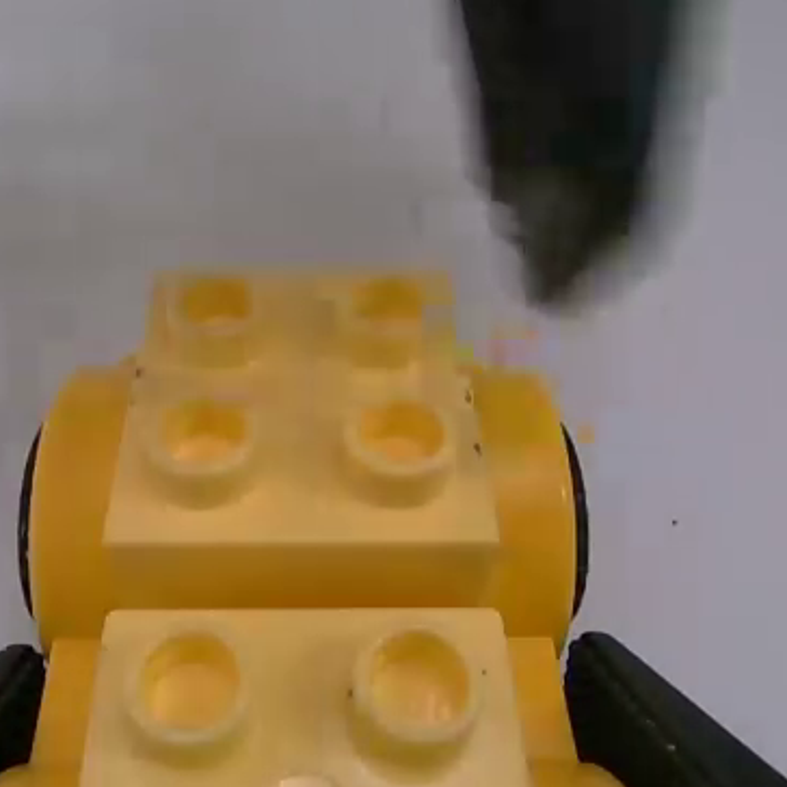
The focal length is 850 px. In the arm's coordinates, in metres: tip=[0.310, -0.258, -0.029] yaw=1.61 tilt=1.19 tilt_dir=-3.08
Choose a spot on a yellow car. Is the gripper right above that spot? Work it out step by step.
Yellow car: pixel (305, 537)
Going straight down, the gripper lands at: (306, 688)
Gap right in the image ≈ 0.002 m
Gap up in the image ≈ 0.000 m
Image right, in the arm's axes = (cos(yaw), sin(yaw)) = (cos(1.61), sin(1.61)) = (-0.039, 0.999)
Image up, in the arm's axes = (-sin(yaw), cos(yaw)) = (-0.999, -0.039)
Move = gap right × image right + gap up × image up = 0.002 × (-0.039, 0.999) + 0.000 × (-0.999, -0.039) = (0.000, 0.002) m
New position = tip + move = (0.310, -0.258) + (0.000, 0.002) = (0.310, -0.256) m
Length of the move = √(0.000² + 0.002²) = 0.002 m
Lined up (within 0.02 m)? 0.002 < 0.02, so yes
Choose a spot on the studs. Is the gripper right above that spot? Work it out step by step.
Studs: pixel (403, 439)
Going straight down, the gripper lands at: (306, 688)
Gap right in the image ≈ 0.011 m
Gap up in the image ≈ 0.011 m
Image right, in the arm's axes = (cos(yaw), sin(yaw)) = (cos(1.61), sin(1.61)) = (-0.039, 0.999)
Image up, in the arm's axes = (-sin(yaw), cos(yaw)) = (-0.999, -0.039)
Move = gap right × image right + gap up × image up = 0.011 × (-0.039, 0.999) + 0.011 × (-0.999, -0.039) = (-0.011, 0.011) m
New position = tip + move = (0.310, -0.258) + (-0.011, 0.011) = (0.299, -0.247) m
Length of the move = √((-0.011)² + 0.011²) = 0.016 m
Lined up (within 0.02 m)? 0.016 < 0.02, so yes
